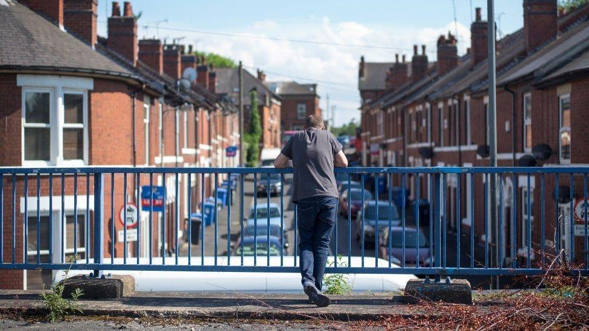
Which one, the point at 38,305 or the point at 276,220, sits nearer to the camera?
the point at 38,305

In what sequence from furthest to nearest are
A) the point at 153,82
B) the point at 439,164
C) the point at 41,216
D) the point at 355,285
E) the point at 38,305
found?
the point at 439,164 > the point at 153,82 > the point at 41,216 > the point at 355,285 > the point at 38,305

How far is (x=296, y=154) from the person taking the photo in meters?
6.90

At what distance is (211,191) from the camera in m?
48.4

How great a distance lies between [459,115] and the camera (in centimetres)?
3419

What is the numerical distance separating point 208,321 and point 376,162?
6576 cm

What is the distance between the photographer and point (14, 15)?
21.2 metres

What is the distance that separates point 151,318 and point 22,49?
15135 mm

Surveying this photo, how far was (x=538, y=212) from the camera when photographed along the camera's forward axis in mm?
22734

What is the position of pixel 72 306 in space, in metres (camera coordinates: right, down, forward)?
(-1.89, 1.21, 6.41)

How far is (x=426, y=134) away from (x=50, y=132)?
27124mm

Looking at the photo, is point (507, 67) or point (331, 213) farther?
point (507, 67)

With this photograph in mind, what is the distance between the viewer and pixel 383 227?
26828mm

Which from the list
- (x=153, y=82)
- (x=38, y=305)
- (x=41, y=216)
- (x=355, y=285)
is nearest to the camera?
(x=38, y=305)

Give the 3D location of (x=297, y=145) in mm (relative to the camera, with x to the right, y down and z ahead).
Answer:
(25, -184, 6945)

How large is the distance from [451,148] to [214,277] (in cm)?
2660

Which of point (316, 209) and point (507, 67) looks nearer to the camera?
point (316, 209)

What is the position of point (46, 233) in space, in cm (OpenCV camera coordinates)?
(-621, 171, 1880)

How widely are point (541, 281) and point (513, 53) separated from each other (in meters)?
27.2

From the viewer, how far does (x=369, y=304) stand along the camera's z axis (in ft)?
22.3

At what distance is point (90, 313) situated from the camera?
255 inches

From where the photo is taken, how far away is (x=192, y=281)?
1136 centimetres

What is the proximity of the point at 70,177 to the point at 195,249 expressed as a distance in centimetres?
872
